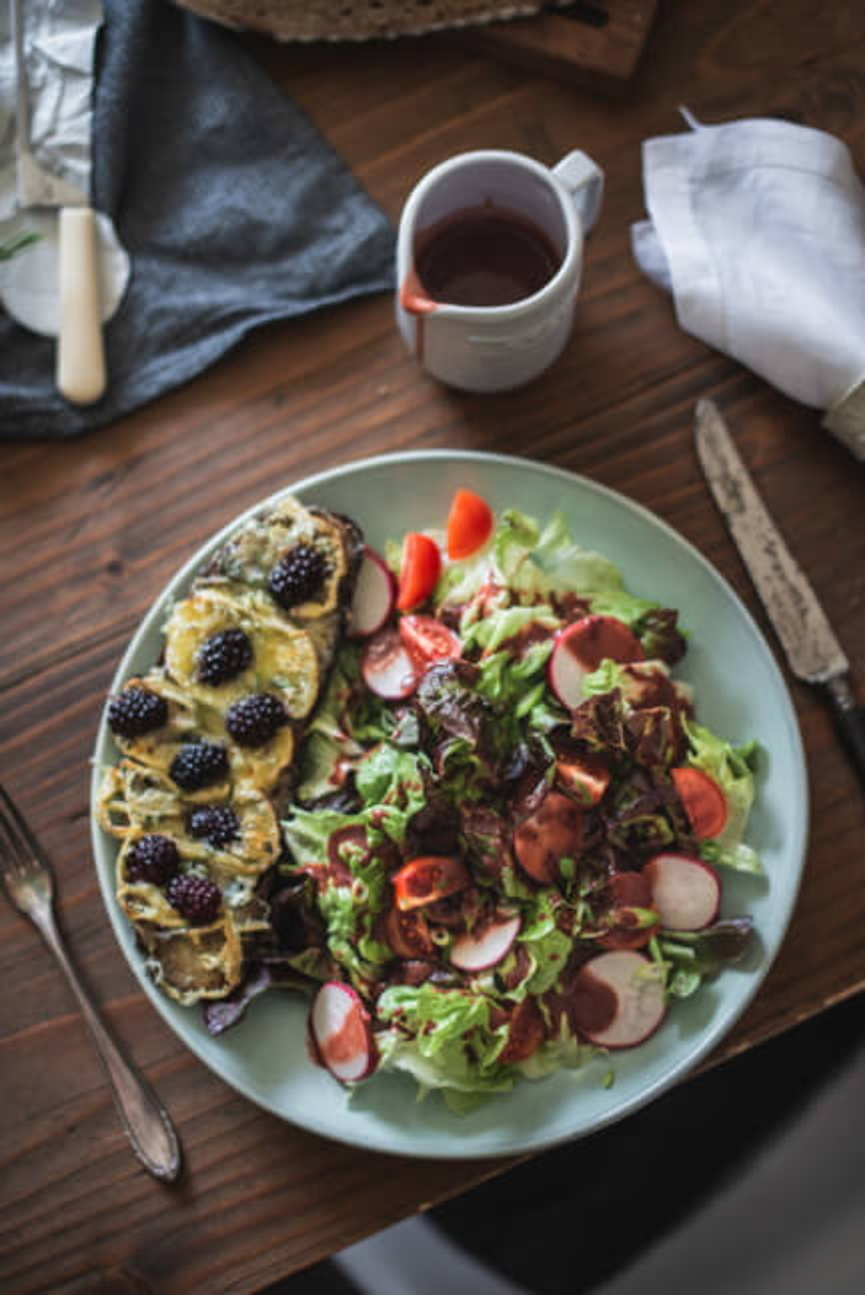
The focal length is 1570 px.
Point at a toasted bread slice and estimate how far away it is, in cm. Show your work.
Position in the image: (207, 719)
Edges: (159, 983), (295, 503)
Apparent span = sqrt((295 - 159)^2 + (983 - 503)^2) = 499 px
True span ≈ 19.0 cm
Depth = focal length * true span / apparent span = 1570 * 19.0 / 499 = 59.8 cm
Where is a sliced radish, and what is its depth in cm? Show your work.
Position in the image: (617, 999)
Edges: (605, 1045), (629, 949)
Apparent span = sqrt((629 - 605)^2 + (1045 - 949)^2) = 99 px
True span ≈ 3.7 cm
Depth = focal length * true span / apparent span = 1570 * 3.7 / 99 = 58.7 cm
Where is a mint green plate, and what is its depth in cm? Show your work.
Position in the image: (723, 703)
Edges: (411, 1153), (633, 505)
Apparent span = sqrt((633 - 411)^2 + (1153 - 505)^2) = 685 px
True span ≈ 26.4 cm
Depth = focal length * true span / apparent span = 1570 * 26.4 / 685 = 60.5 cm
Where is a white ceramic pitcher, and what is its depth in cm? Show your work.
Position in the image: (515, 323)
Edges: (459, 387), (531, 159)
Apparent span = sqrt((531 - 459)^2 + (387 - 159)^2) = 239 px
True span ≈ 9.2 cm
Depth = focal length * true span / apparent span = 1570 * 9.2 / 239 = 60.4 cm
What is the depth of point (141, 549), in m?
0.661
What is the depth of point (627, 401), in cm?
66.5
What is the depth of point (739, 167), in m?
0.666
